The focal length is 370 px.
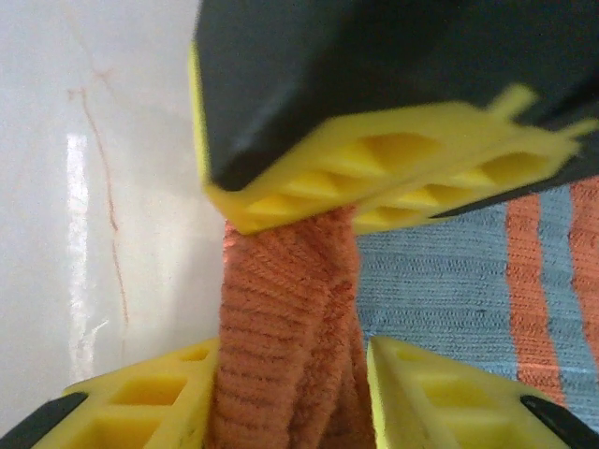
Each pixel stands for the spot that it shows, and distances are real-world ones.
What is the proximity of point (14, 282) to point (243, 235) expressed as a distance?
0.062 meters

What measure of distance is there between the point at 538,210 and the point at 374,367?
7.1cm

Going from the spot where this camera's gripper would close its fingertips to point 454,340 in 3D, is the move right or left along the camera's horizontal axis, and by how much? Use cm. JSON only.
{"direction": "right", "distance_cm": 4.3}

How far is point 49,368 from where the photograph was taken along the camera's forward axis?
9.0 cm

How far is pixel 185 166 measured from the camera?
3.89 inches

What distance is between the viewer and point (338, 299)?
0.260ft

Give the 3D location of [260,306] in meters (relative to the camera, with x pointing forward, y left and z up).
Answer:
(0.077, 0.008, -0.017)

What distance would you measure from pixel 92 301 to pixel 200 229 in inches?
1.28

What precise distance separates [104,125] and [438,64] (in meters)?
0.094

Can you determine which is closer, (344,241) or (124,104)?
(344,241)

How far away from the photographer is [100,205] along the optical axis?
9.5 cm

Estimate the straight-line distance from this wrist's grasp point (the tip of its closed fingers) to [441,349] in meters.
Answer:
0.040

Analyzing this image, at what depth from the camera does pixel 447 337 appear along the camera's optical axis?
10.4cm

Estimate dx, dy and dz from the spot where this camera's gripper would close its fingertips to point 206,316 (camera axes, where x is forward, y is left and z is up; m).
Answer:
(0.002, 0.025, 0.010)

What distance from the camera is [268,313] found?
77 millimetres

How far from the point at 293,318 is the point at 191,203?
0.043 metres

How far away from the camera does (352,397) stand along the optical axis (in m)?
0.085

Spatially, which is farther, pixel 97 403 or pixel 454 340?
pixel 454 340

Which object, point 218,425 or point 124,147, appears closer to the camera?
point 218,425

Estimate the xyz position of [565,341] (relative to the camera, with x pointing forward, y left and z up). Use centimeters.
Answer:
(10.8, -8.0, -3.5)

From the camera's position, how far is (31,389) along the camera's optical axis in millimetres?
89

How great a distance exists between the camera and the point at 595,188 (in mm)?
113

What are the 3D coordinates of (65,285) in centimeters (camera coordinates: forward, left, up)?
(9.2, 5.9, -1.5)
